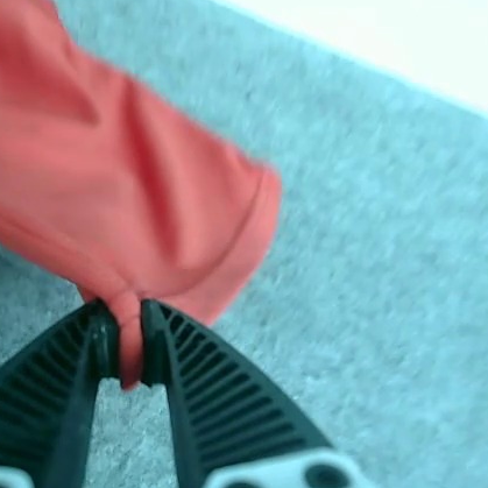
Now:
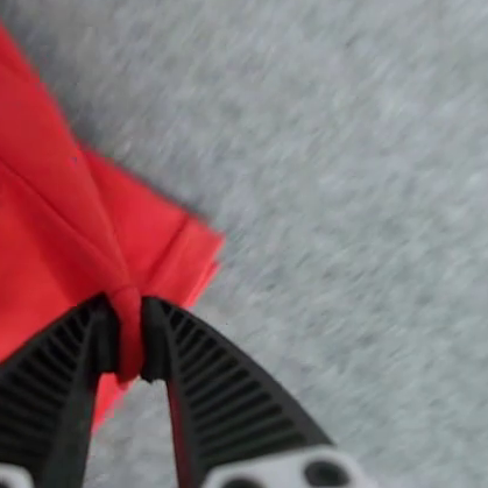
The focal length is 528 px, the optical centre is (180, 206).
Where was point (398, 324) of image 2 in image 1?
[303, 246]
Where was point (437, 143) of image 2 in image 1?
[306, 145]
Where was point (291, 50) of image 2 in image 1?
[204, 104]
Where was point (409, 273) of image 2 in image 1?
[304, 217]
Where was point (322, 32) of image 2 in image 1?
[221, 93]
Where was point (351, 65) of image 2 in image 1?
[242, 109]
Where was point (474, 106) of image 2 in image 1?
[325, 124]
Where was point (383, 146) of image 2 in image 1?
[272, 149]
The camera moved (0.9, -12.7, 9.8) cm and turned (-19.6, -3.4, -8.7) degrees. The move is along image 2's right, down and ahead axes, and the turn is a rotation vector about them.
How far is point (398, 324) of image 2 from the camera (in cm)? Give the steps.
In image 1: (303, 246)
Lens distortion: small
Corrected for the turn = (303, 246) rotated by (19.6, 3.4, 8.7) degrees = (347, 84)
Disparity in y = 84 - 324 = -240 px
Pixels from centre = 84 - 206 = -122 px
Depth = (focal length * move down - pixels from centre * move ahead) / disparity = (528 * (-12.7) - (-122) * 9.8) / (-240) = (-6705.6 - (-1195.6)) / (-240) = -5510 / (-240) = 23.0 cm
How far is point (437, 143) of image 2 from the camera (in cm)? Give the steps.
In image 1: (306, 145)
Lens distortion: small
Corrected for the turn = (306, 145) rotated by (19.6, 3.4, 8.7) degrees = (378, -30)
Disparity in y = -30 - 143 = -173 px
Pixels from centre = -30 - 206 = -236 px
Depth = (focal length * move down - pixels from centre * move ahead) / disparity = (528 * (-12.7) - (-236) * 9.8) / (-173) = (-6705.6 - (-2312.8)) / (-173) = -4392.8 / (-173) = 25.4 cm
